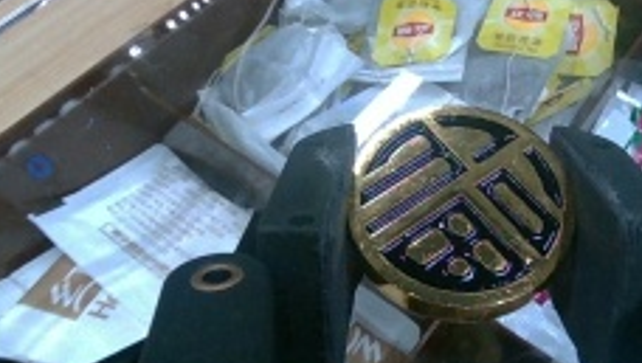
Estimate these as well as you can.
The distance between the lens and the round gold-and-black disc at (460, 209) is 90 millimetres.
The image puts pixel (195, 327) at a depth of 65 millimetres.
Looking through the camera, pixel (63, 32) is about 302 millimetres away.
Pixel (147, 192) has a depth from the camera of 208 millimetres.
The image puts pixel (384, 350) at a depth of 171 millimetres.
distance from the round gold-and-black disc at (460, 209) to pixel (52, 285) is roughly 139 millimetres
Pixel (218, 181) lies at roughly 209 millimetres from the camera.
